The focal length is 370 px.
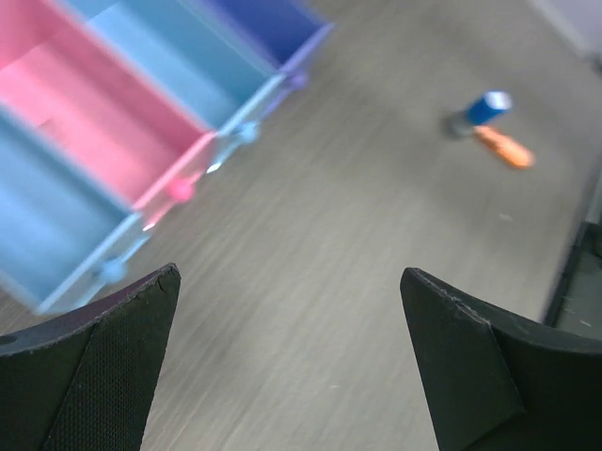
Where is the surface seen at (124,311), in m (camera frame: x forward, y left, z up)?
(0.101, 0.049, -0.023)

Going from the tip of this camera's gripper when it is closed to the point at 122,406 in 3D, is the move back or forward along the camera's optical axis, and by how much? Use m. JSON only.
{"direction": "back", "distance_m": 0.050}

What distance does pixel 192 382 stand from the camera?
0.28 m

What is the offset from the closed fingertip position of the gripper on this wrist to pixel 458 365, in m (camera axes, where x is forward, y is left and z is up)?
(-0.049, -0.046, -0.019)

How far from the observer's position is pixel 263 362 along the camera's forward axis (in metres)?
0.30

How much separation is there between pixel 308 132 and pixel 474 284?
239 mm

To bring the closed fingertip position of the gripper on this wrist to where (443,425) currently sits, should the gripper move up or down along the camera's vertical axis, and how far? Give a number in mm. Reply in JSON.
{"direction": "down", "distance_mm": 41}

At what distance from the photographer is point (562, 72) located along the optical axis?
1.786 ft

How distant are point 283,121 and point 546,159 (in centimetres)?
36.5

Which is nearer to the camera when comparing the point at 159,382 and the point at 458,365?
the point at 458,365

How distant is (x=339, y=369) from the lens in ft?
1.06

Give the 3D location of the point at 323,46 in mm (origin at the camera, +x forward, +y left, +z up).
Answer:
(402, -23, 198)

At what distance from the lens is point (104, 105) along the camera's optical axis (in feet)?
1.00

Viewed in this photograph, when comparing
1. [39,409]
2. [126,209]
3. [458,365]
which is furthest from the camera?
[126,209]

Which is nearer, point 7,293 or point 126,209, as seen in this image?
point 126,209

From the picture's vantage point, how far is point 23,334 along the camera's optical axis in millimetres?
82

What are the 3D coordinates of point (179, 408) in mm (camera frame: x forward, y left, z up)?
(273, 92, -135)

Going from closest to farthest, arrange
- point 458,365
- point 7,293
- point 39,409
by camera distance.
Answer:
point 39,409 → point 458,365 → point 7,293

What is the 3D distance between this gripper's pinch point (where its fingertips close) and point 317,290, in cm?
18.8

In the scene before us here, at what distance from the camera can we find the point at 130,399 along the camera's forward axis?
10.4 centimetres

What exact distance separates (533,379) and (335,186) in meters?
0.30

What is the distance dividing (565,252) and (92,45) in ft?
1.77

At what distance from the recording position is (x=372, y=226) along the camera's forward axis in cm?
36.8

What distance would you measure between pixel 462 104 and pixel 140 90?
37.2cm

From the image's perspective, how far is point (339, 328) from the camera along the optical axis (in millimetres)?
331

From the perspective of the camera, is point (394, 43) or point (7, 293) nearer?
point (7, 293)

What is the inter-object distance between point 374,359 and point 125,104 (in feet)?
1.01
